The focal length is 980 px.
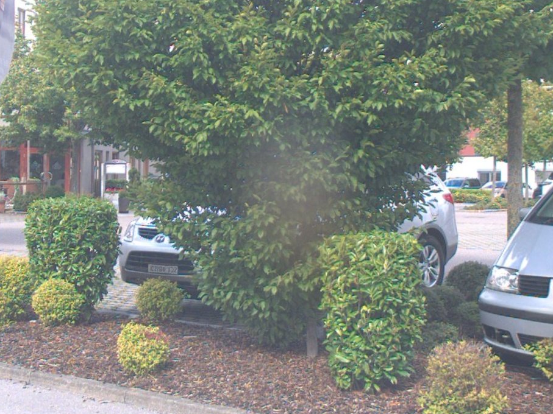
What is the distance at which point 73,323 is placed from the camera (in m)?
8.85

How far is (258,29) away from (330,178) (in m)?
1.07

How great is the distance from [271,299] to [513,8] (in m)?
2.47

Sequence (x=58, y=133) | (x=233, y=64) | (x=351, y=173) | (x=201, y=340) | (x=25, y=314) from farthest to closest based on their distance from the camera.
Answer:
(x=58, y=133) > (x=25, y=314) > (x=201, y=340) > (x=351, y=173) > (x=233, y=64)

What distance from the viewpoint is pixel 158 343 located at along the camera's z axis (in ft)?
22.8

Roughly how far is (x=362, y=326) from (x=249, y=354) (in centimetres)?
127

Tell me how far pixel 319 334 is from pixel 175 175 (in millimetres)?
1559

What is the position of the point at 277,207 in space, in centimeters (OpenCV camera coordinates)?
(1, 1, 656)

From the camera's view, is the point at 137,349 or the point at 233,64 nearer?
the point at 233,64

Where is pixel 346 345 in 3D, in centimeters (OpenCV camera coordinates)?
(44, 84, 635)

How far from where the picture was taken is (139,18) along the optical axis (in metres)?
6.02

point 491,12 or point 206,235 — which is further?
point 206,235

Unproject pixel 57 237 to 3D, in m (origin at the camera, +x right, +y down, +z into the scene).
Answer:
(-2.09, 0.28, 9.27)

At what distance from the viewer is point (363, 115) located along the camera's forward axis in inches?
257

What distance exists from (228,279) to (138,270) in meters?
3.42

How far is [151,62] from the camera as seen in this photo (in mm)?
6231

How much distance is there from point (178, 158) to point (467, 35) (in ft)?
7.03

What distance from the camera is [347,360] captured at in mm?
6300

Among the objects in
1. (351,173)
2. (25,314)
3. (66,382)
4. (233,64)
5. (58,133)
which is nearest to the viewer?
(233,64)

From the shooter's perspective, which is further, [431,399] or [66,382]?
[66,382]

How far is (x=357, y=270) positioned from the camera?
20.3 feet

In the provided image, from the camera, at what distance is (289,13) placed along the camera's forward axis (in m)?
6.24

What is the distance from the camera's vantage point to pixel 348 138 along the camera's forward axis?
6.64 m
